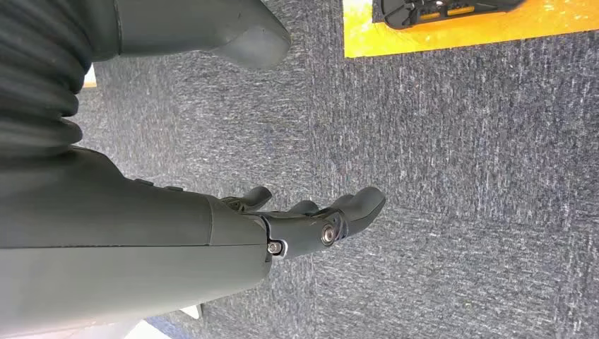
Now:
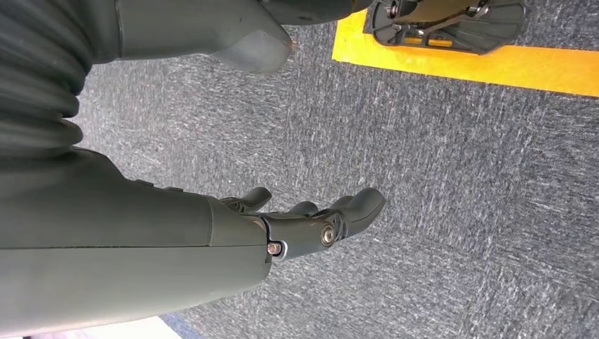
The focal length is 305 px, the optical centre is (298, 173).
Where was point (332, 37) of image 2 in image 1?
[340, 35]
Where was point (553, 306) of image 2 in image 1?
out of view
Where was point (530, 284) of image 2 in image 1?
out of view
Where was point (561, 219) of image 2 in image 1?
out of view
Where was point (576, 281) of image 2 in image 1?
out of view
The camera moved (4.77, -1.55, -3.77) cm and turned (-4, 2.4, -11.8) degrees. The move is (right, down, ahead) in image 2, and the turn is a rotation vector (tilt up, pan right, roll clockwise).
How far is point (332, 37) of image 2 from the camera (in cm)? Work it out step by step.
Same point in image 1: (340, 35)
Lens distortion: small
Without the rotation = (340, 35) rotated by (4, -2.4, 11.8) degrees = (359, 20)
Shift in x = 359 - 332 = 27 px
Pixels from centre = 359 - 298 = 61 px
Depth = (focal length * move right - pixels from centre * move ahead) / shift = (305 * 4.77 - 61 * (-3.77)) / 27 = (1454.85 - (-229.97)) / 27 = 1684.82 / 27 = 62.4 cm
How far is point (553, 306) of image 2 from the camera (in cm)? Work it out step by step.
Same point in image 1: out of view, so can't triangulate
Estimated depth ~ 51.8 cm
